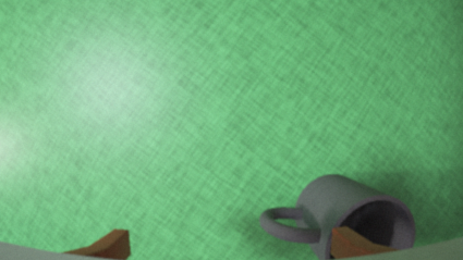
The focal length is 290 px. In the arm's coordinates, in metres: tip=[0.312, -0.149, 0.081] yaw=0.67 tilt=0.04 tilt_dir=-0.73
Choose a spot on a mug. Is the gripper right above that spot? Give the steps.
Mug: pixel (333, 207)
Spot straight below the gripper: (229, 192)
Offset right in the image ≈ 0.066 m
Offset up in the image ≈ 0.004 m
Image right, in the arm's axes = (cos(yaw), sin(yaw)) = (cos(0.67), sin(0.67)) = (0.784, 0.621)
Image up, in the arm's axes = (-sin(yaw), cos(yaw)) = (-0.621, 0.784)
Move = offset right · image right + offset up · image up = 0.066 · (0.784, 0.621) + 0.004 · (-0.621, 0.784) = (0.049, 0.044) m
Target = tip + move = (0.312, -0.149) + (0.049, 0.044) = (0.361, -0.105) m
Length of the move = √(0.049² + 0.044²) = 0.066 m
Lined up (within 0.02 m)? 0.066 ≥ 0.02, so no
